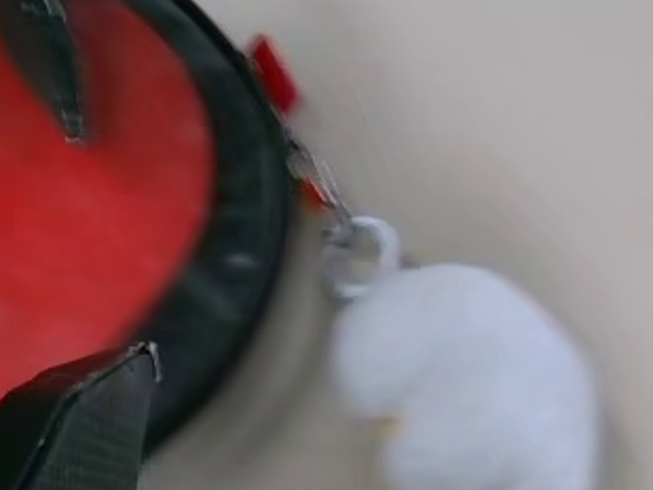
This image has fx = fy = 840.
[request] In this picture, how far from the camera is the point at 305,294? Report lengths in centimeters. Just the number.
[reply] 21.1
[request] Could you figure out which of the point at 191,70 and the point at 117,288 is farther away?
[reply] point at 191,70
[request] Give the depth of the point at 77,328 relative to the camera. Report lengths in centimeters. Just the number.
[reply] 18.6
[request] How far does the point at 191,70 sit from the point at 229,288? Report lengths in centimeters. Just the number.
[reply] 6.4
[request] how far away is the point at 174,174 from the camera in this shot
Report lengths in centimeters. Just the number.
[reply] 20.8
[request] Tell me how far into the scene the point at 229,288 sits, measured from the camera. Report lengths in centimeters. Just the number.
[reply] 19.7
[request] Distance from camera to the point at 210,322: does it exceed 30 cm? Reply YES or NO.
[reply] NO
